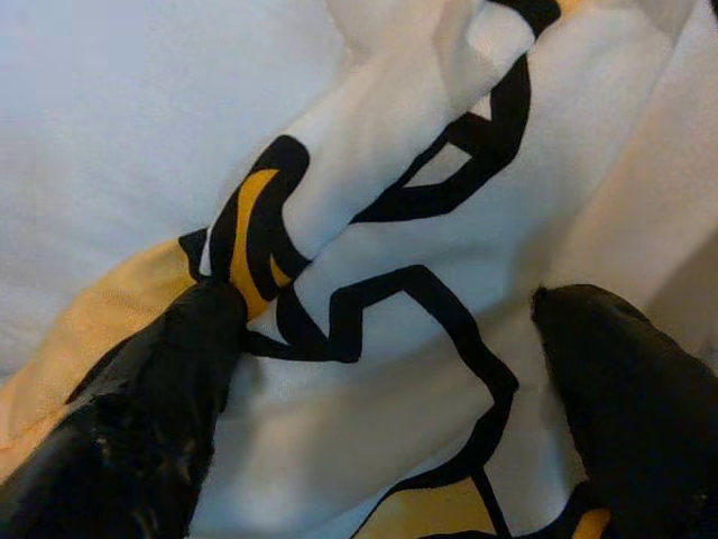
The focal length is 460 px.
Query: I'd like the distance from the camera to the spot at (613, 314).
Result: 3.3 inches
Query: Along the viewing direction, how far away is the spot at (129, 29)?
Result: 3.8 inches
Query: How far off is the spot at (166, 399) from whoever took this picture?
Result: 2.7 inches
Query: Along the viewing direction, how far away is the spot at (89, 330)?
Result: 4.1 inches
